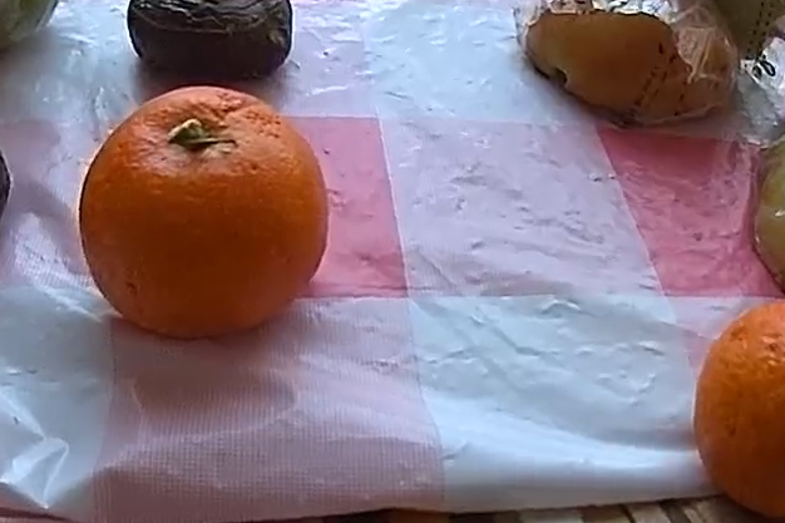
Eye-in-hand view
The breadth of the orange at <205, 195> is about 1.6 inches.
From the viewpoint of this photo, the orange at <205, 195> is 4.6 inches away.
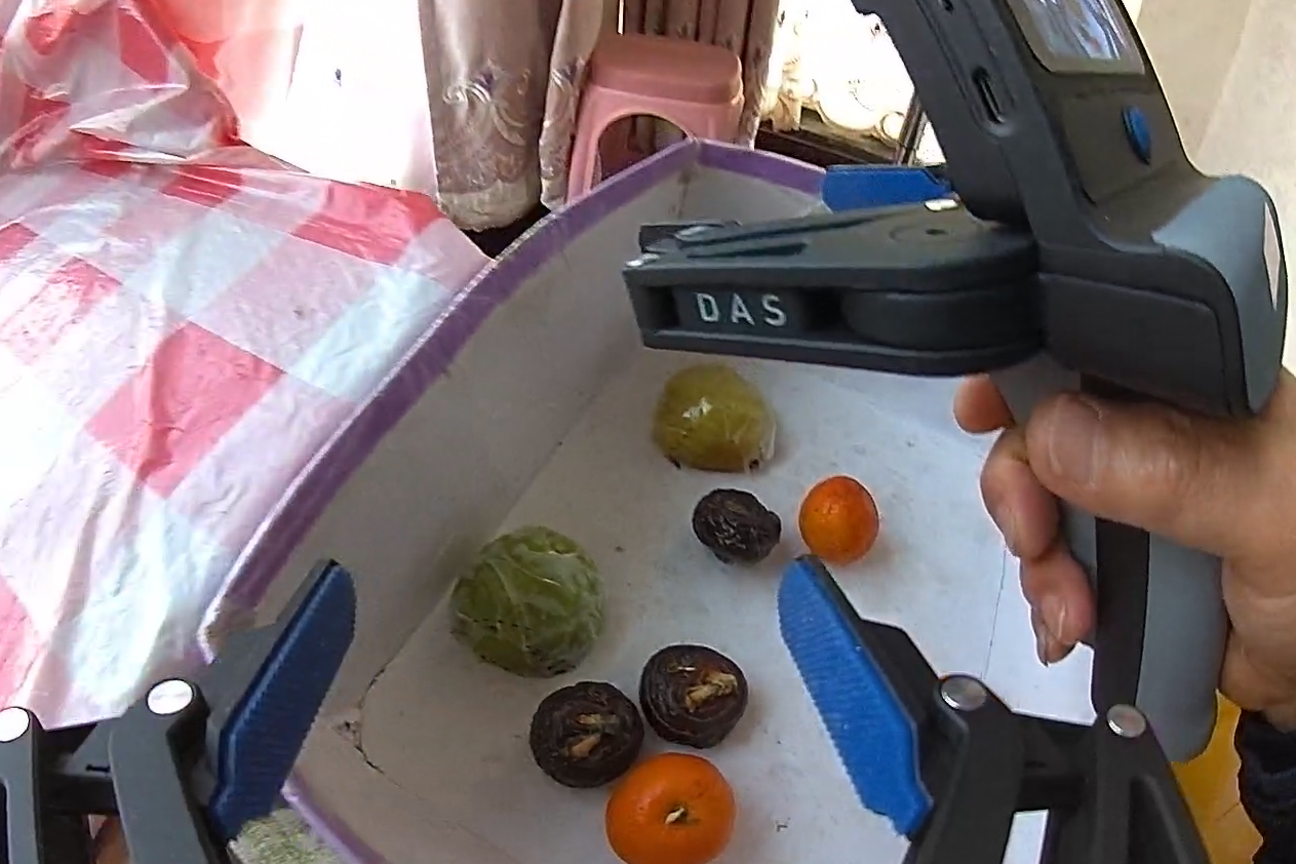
The breadth of the green fruit at <528, 609> is about 2.2 inches.
From the viewpoint of this photo, the wrinkled dark fruit at <585, 739> is 7.6 inches away.
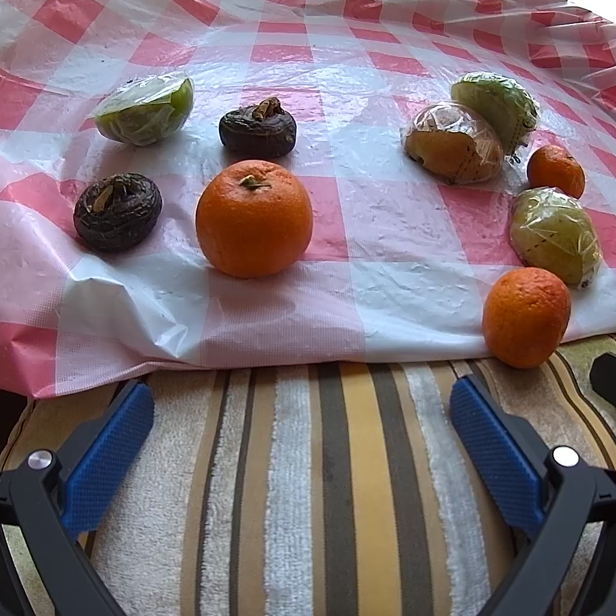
From the viewpoint of this photo, the red-and-white checked plastic cloth is 15.3 inches away.
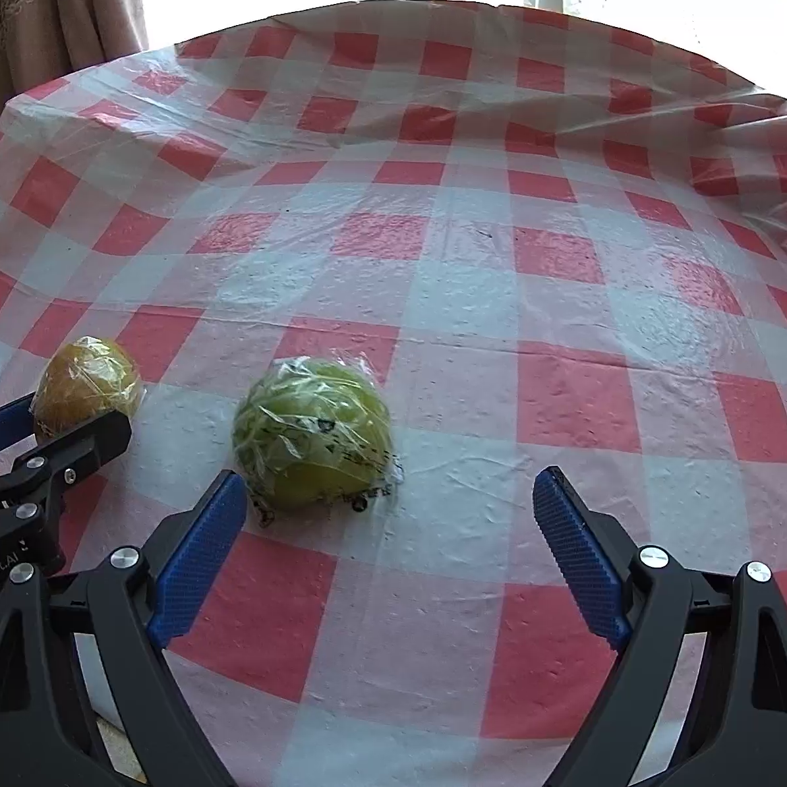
From the viewpoint of this photo, the yellow-green fruit at <90, 378> is 5.1 inches away.
